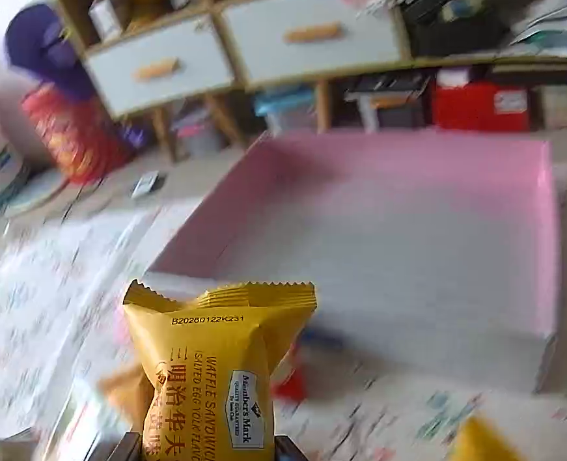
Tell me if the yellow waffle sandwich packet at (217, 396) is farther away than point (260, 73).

no

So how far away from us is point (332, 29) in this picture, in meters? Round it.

1.01

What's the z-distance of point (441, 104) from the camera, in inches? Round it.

42

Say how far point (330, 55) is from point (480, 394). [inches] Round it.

38

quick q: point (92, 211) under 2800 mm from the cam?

yes

